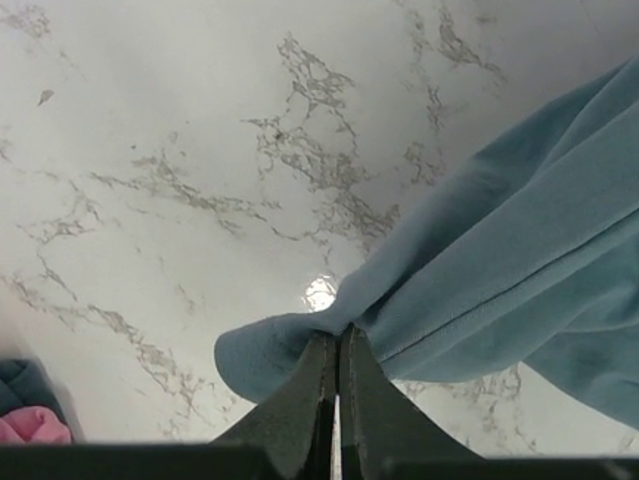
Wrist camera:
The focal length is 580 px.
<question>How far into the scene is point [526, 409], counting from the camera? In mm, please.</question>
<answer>339 millimeters</answer>
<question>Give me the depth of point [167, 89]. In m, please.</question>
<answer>0.350 meters</answer>
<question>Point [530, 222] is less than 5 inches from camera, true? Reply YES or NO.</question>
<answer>NO</answer>
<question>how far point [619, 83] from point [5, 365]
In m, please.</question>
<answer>0.373 meters</answer>
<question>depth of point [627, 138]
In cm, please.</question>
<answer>17.3 centimeters</answer>
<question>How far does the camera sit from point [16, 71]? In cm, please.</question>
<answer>36.0 centimeters</answer>
